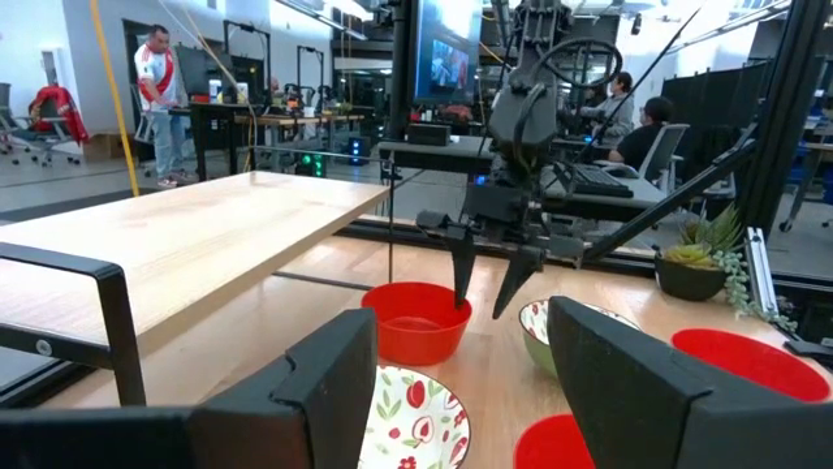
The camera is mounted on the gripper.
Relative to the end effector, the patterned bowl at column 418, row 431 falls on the left.
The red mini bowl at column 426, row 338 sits 11.9 in from the gripper's fingertips.
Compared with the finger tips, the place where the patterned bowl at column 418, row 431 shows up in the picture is lower.
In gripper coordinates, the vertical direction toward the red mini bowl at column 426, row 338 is down.
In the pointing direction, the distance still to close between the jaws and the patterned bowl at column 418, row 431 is 5.7 in.
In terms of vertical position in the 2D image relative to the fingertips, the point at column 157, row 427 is further down.
